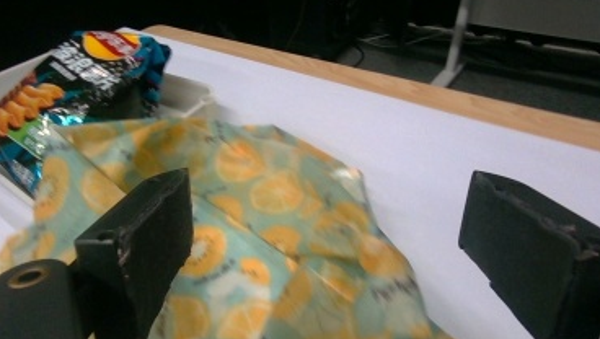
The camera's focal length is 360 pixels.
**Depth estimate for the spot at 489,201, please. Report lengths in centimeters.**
About 8.7 centimeters.

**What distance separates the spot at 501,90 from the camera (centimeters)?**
Estimated at 158.2 centimeters.

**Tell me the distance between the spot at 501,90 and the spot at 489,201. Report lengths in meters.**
About 1.752 meters, straight-line.

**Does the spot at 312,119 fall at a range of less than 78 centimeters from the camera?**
Yep

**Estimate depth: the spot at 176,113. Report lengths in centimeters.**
Somewhere near 42.9 centimeters.

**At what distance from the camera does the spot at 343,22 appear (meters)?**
It's roughly 1.866 meters from the lens.

